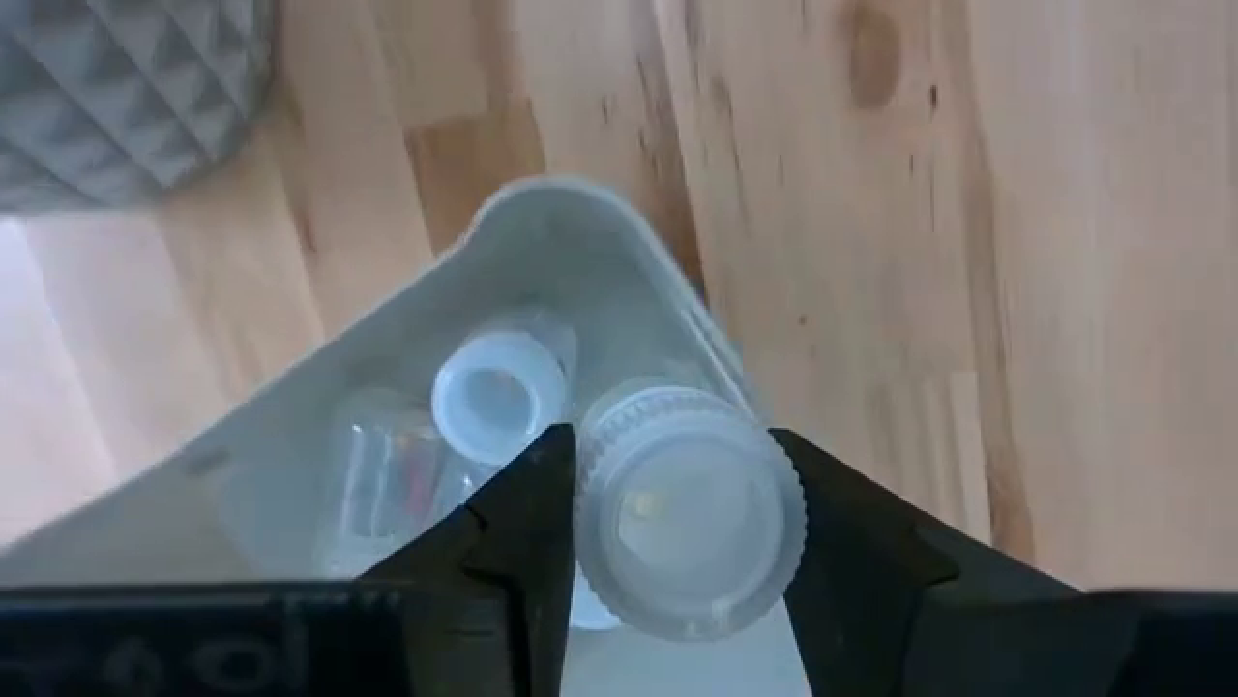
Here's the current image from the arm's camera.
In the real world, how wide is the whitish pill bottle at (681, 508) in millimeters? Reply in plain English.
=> The whitish pill bottle at (681, 508) has a width of 32 millimetres.
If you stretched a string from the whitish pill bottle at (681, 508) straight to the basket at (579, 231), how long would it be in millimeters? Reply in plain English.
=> The real-world distance between the whitish pill bottle at (681, 508) and the basket at (579, 231) is approximately 146 millimetres.
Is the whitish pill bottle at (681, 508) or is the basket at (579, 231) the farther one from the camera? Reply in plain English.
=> Looking at the whitish pill bottle at (681, 508) and the basket at (579, 231), the one further back is the basket.
